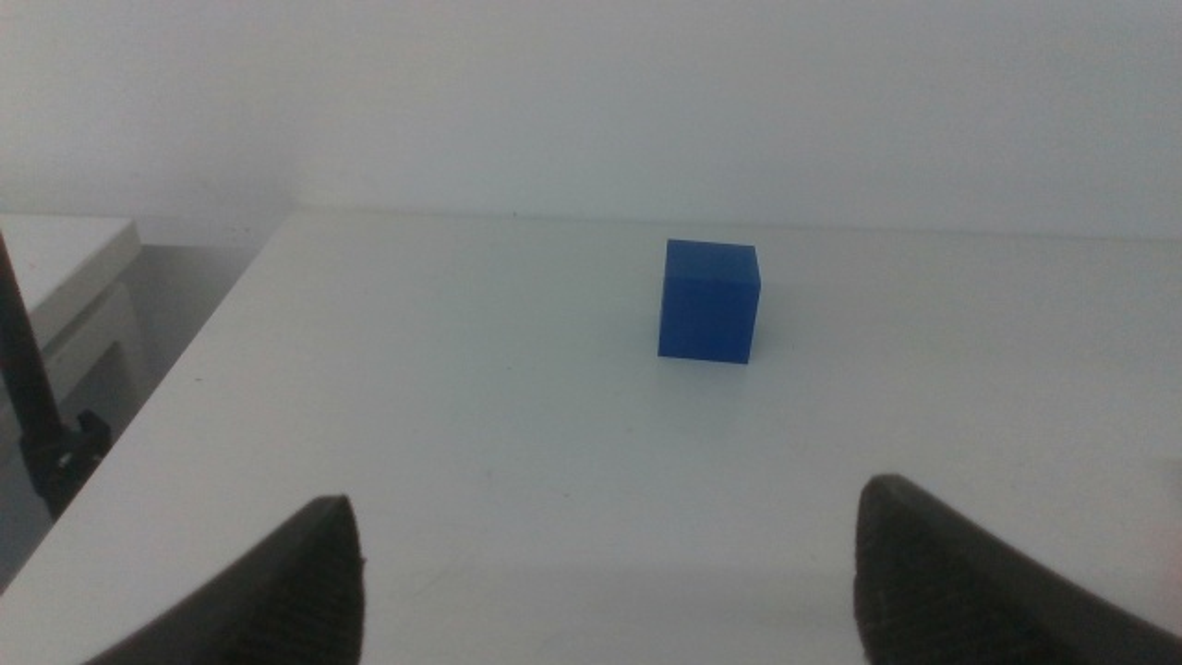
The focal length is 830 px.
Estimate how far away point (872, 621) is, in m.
0.113
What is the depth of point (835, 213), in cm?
63.7
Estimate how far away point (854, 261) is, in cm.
59.3
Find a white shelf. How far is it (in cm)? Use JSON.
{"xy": [63, 278], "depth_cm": 53.8}
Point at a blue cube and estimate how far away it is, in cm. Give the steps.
Position in the image: (710, 302)
Edge pixels: (704, 359), (715, 243)
Size in the image = sqrt((715 - 704)^2 + (359 - 243)^2) = 117 px
Physical size ≈ 6.6 cm
Depth = focal length * physical size / size in the image = 830 * 6.6 / 117 = 46.8 cm
